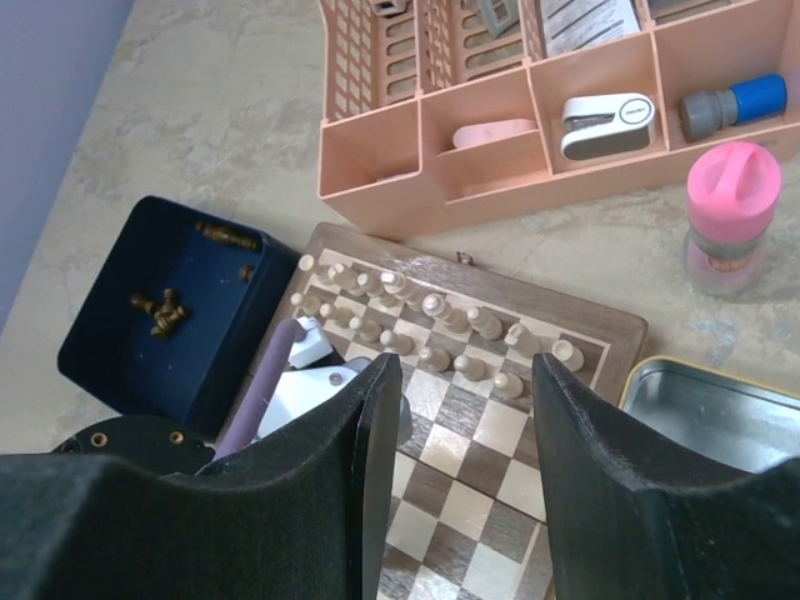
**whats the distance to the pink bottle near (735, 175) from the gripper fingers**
174 millimetres.

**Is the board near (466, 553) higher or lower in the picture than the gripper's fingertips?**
Lower.

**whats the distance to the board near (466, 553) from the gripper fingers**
243 millimetres.

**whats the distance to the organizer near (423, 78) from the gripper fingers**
317 millimetres.

